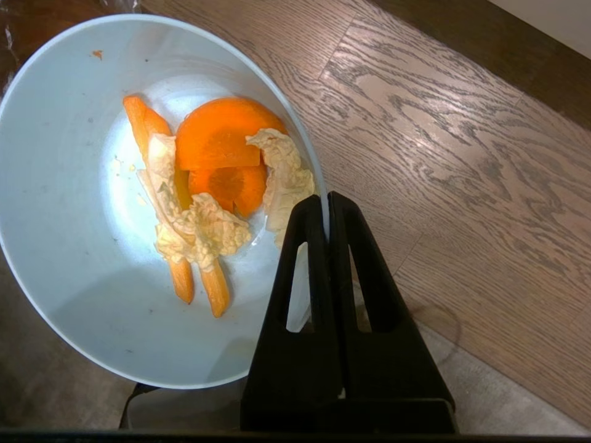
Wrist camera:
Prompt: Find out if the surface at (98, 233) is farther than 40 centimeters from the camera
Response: nope

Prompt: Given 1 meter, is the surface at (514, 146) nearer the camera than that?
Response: yep

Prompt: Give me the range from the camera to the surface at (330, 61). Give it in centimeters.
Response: Roughly 67.8 centimeters from the viewpoint.

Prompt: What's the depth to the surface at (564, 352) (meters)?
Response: Roughly 0.692 meters.

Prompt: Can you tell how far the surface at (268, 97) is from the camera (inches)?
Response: Depth: 5.3 inches.

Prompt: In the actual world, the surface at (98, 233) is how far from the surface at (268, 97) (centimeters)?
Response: Just about 9.2 centimeters.

